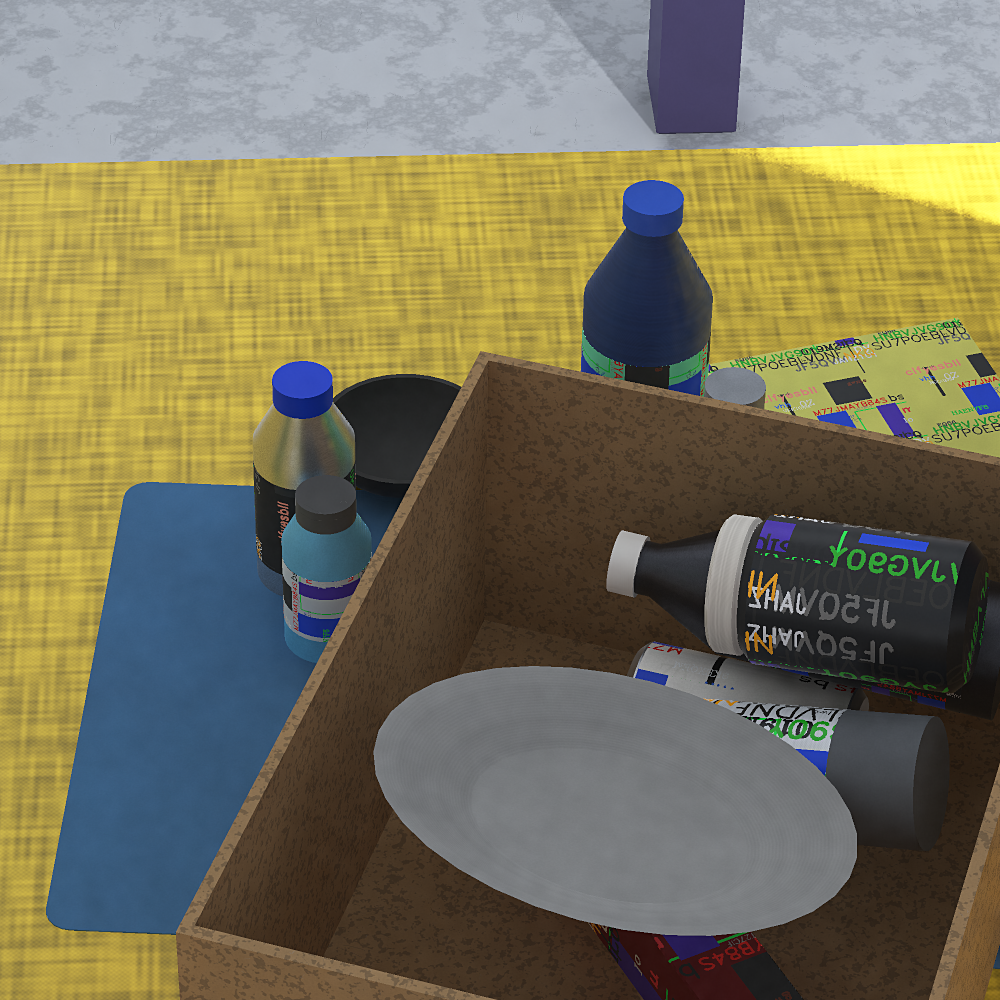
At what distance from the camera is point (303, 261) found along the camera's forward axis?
2082mm

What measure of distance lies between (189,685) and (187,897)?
5.72 inches

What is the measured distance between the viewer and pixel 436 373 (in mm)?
2004

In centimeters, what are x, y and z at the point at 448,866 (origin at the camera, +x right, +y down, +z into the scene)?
(-2.4, 17.3, 171.0)

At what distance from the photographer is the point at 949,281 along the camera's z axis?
2077 mm

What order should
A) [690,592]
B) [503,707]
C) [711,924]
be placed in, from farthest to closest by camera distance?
1. [690,592]
2. [503,707]
3. [711,924]

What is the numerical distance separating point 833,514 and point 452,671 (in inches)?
8.28

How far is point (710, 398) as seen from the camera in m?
1.716

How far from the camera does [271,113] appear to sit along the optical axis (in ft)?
10.749

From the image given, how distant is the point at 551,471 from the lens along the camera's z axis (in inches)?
69.59

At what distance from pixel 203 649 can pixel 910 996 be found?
409 millimetres

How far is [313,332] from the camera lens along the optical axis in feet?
6.664

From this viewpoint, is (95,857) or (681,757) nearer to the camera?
(681,757)

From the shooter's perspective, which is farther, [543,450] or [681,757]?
[543,450]

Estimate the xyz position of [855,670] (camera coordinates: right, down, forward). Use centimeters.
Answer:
(15.9, 7.6, 162.2)

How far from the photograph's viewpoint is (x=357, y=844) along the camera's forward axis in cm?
168.4

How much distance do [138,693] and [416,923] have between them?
0.211m
